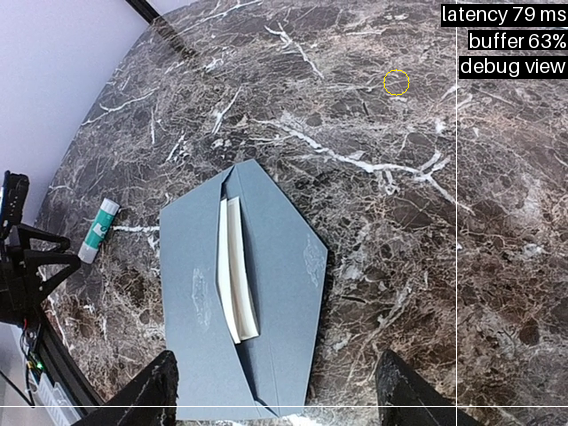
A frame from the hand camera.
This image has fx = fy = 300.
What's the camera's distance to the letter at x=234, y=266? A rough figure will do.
Looks like 24 centimeters.
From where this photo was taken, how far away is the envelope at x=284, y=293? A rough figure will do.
Depth: 22 centimeters.
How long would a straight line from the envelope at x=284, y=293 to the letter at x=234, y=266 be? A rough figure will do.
~5 centimeters
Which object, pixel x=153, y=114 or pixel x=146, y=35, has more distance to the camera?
Pixel x=146, y=35 is the farther one.
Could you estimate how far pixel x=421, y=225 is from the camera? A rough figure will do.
That's 20 centimeters.
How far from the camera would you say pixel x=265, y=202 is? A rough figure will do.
26 centimeters, roughly.
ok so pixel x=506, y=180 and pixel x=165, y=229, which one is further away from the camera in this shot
Pixel x=165, y=229 is deeper.
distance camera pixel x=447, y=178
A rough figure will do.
20 centimeters from the camera.
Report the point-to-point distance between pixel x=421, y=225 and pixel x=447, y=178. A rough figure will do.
The distance is about 4 centimeters.
